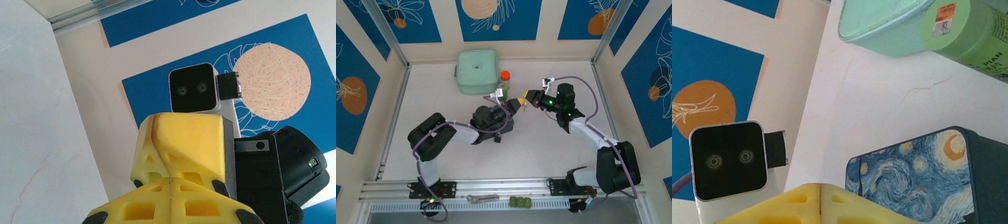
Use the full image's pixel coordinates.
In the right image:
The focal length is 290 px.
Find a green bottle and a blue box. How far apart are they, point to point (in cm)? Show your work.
Green bottle: pixel (987, 39), depth ≈ 21.3 cm
Blue box: pixel (936, 191), depth ≈ 22.7 cm
Gap across the image ≈ 12.1 cm
Depth gap = 22.7 − 21.3 = 1.4 cm
Distance = √(gap across the image² + depth gap²) = √(12.1² + 1.4²) = 12.2 cm
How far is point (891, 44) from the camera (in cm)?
39.6
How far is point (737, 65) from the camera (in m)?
0.77
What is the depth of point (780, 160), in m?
0.18
